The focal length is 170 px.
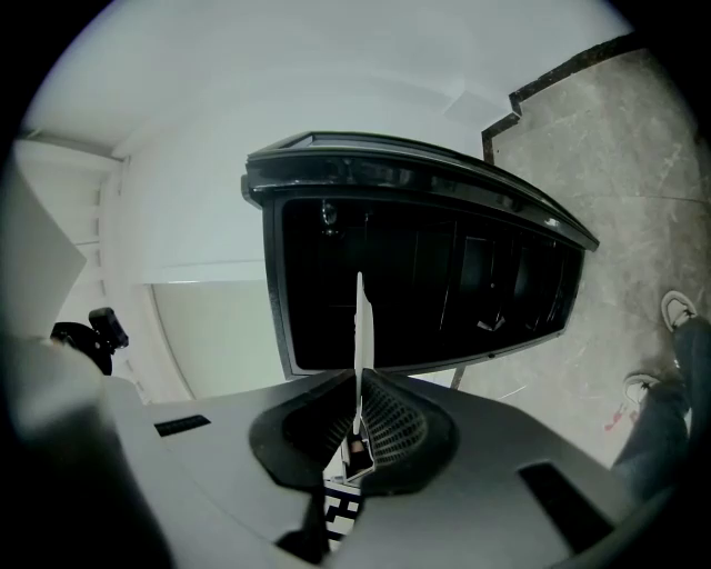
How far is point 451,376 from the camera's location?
3.752 ft

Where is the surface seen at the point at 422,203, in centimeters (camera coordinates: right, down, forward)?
(10.1, -12.7, 24.0)

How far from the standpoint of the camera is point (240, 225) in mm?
761

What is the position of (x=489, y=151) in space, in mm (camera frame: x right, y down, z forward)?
(865, -878, 761)

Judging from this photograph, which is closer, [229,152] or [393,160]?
[393,160]

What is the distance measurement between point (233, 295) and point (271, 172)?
42.09 inches

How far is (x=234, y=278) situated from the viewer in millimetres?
823

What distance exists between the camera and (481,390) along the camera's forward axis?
0.91m

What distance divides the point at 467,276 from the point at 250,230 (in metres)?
1.06

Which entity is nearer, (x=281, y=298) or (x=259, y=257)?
(x=281, y=298)

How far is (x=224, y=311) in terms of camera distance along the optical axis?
977 mm

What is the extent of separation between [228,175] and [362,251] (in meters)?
0.88

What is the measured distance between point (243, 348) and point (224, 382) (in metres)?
0.53

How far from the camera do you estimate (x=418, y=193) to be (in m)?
0.23

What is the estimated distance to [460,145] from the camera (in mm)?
725

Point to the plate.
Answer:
[362,322]

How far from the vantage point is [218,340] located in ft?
3.36

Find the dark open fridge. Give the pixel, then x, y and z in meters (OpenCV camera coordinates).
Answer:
[421, 277], at (0.239, -0.028, 0.611)

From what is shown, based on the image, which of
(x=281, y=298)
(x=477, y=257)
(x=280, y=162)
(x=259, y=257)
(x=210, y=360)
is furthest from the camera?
(x=210, y=360)
